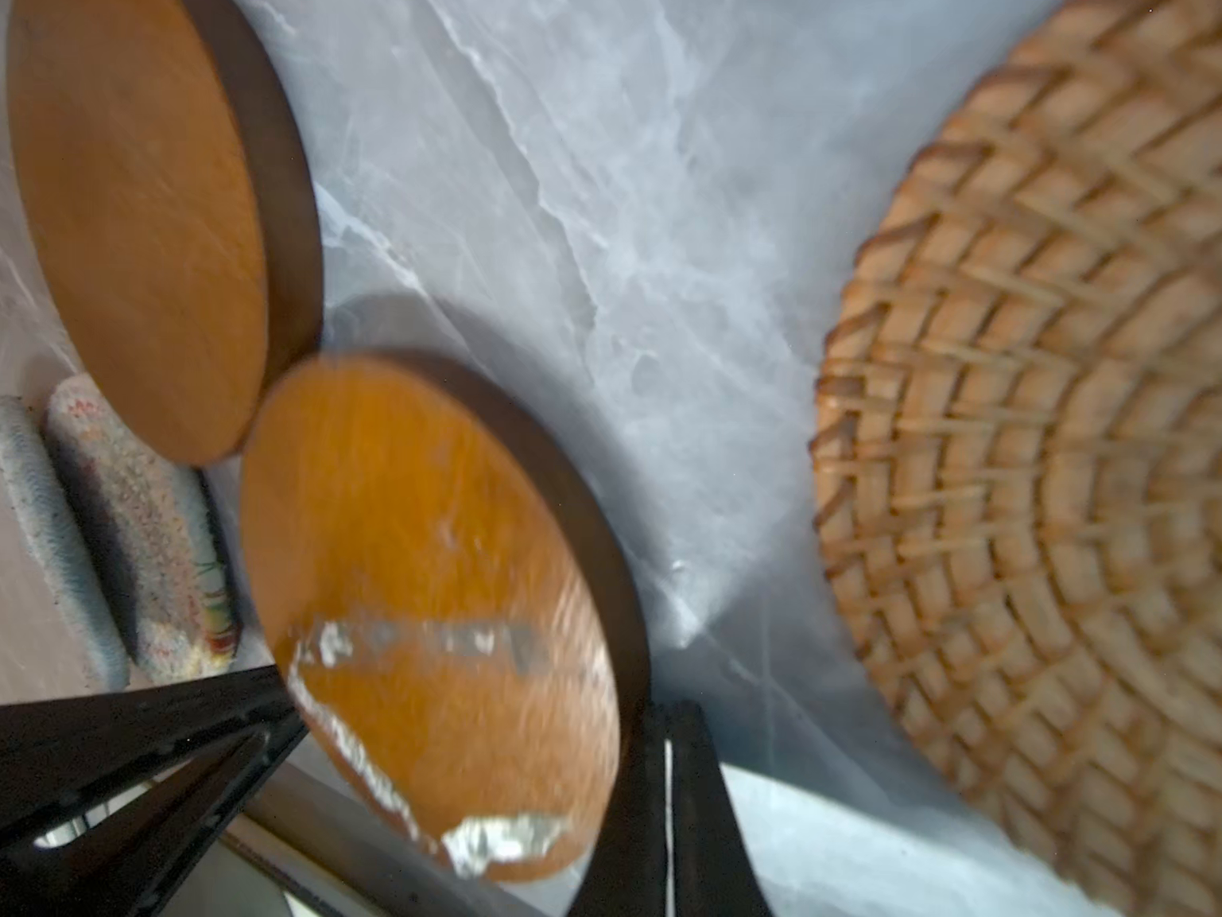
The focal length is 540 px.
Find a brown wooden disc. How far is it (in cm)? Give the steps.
Location: (443, 590)
Edge pixels: (323, 356), (574, 859)
Apparent size = √((574 - 323)² + (859 - 356)²) = 562 px
True size ≈ 9.9 cm
Depth = focal length × true size / apparent size = 540 × 9.9 / 562 = 9.5 cm
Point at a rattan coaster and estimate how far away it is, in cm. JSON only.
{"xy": [1137, 444], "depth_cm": 5.4}
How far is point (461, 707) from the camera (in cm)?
10.3
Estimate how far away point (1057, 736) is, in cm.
6.4
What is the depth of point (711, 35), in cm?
6.9
